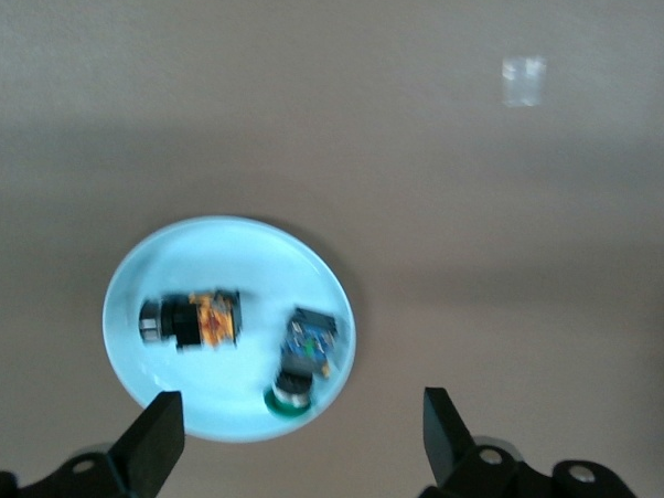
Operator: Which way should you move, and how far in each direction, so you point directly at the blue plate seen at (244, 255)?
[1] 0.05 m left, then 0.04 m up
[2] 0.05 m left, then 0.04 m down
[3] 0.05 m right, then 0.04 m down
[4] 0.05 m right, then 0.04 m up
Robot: [1] 0.05 m left, then 0.04 m up
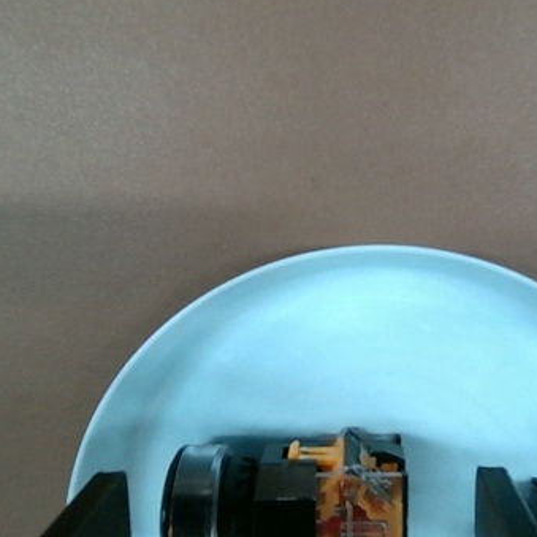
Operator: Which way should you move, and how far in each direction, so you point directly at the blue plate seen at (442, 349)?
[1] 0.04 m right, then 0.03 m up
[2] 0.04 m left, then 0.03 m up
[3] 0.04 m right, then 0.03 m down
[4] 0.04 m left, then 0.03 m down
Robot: [1] 0.04 m right, then 0.03 m up
